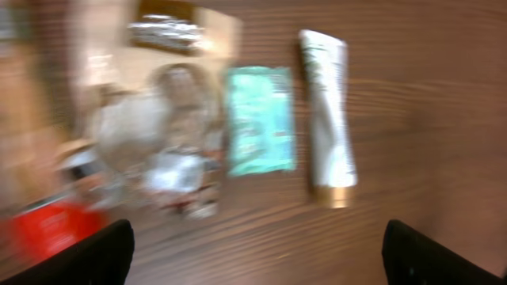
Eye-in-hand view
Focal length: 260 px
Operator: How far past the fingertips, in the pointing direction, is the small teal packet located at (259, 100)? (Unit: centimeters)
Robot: 20.8 cm
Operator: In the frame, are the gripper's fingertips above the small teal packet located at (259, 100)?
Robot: no
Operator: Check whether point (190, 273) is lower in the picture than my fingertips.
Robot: yes
